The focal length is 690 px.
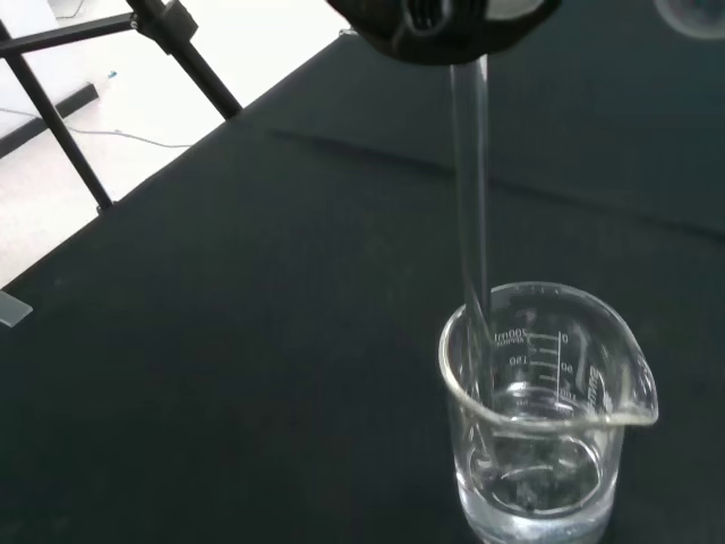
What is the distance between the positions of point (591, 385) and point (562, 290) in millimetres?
44

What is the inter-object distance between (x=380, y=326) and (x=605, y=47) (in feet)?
1.173

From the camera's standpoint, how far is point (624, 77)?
1.813 ft

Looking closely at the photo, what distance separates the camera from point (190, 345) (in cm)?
40.5

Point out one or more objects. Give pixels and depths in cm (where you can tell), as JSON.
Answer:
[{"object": "black tripod leg", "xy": [59, 127], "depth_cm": 94.0}, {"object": "small clear glass beaker", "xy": [543, 411]}, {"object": "thin glass rod", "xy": [475, 217]}]

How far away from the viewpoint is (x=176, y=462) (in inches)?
13.62

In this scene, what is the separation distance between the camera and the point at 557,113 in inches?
20.79

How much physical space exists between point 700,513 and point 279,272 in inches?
10.47

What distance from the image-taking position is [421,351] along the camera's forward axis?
375mm

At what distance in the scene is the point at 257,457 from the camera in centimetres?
34.1

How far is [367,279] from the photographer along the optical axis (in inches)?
16.70

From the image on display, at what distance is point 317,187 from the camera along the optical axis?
0.504 meters

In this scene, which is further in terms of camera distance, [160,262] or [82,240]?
[82,240]

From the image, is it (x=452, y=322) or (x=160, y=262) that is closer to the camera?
(x=452, y=322)

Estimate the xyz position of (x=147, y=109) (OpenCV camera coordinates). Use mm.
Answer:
(-681, -513, 2178)

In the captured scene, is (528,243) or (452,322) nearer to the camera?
(452,322)

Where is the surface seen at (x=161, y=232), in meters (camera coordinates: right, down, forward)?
(-0.145, -0.029, 0.492)

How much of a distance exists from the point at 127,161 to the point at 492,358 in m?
1.854
